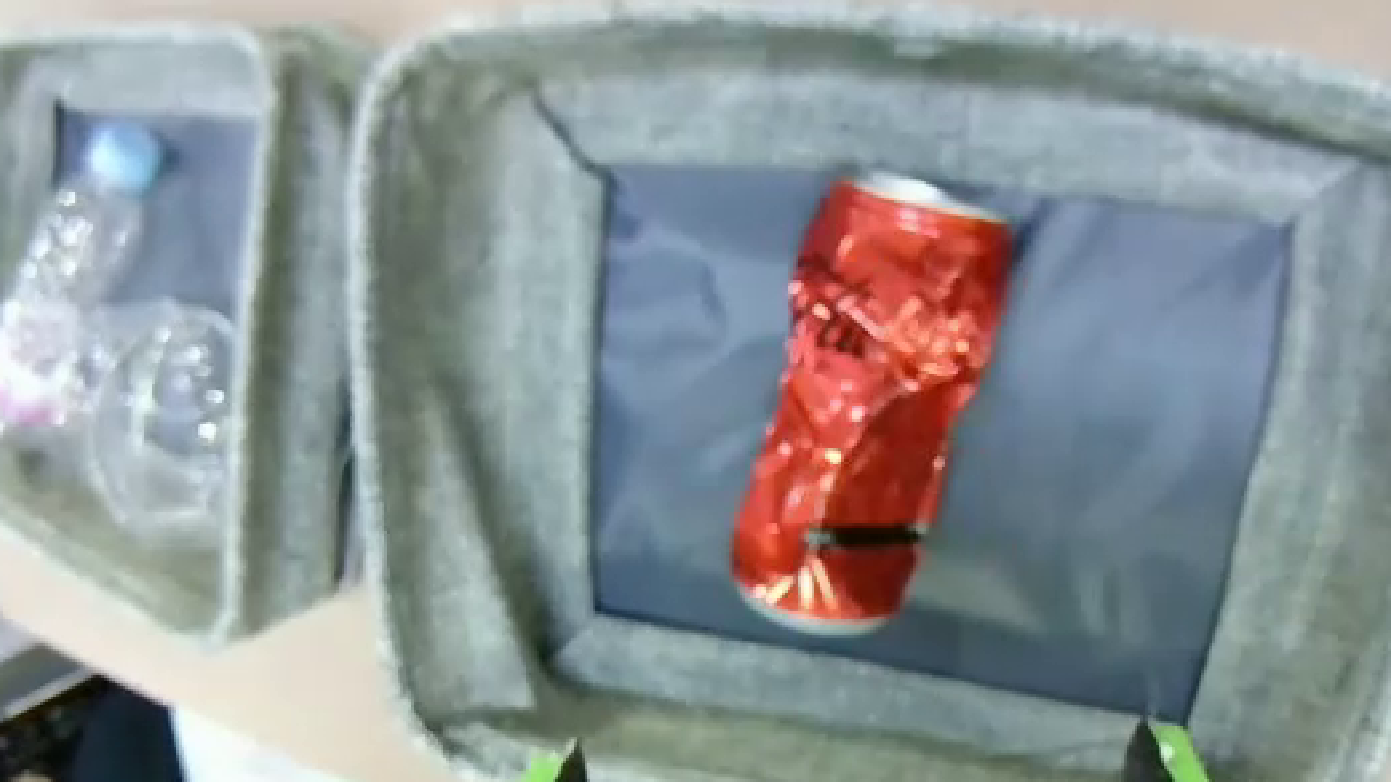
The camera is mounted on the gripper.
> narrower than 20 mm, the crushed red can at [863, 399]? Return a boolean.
False
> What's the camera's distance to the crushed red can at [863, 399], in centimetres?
25.7 cm
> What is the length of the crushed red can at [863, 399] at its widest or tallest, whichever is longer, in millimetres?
121 mm
